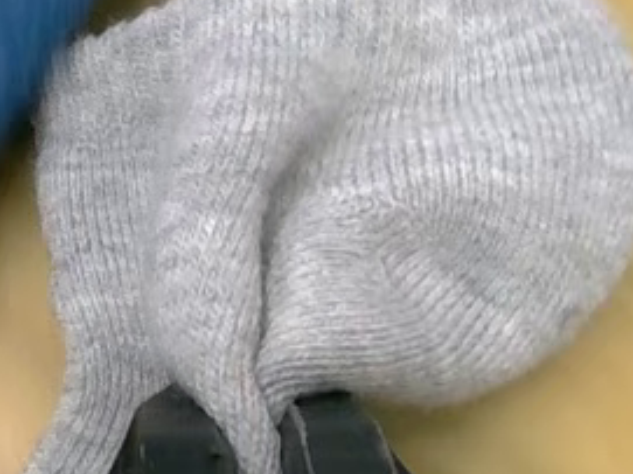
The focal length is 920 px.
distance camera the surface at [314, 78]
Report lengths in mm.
103 millimetres
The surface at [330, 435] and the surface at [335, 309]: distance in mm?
17 millimetres
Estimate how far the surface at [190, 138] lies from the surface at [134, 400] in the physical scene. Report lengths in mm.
28 millimetres
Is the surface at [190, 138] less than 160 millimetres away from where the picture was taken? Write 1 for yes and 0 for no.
1
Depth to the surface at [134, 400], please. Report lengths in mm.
94 millimetres
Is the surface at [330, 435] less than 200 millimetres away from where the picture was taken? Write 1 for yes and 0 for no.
1
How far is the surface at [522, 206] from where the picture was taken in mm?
103 millimetres
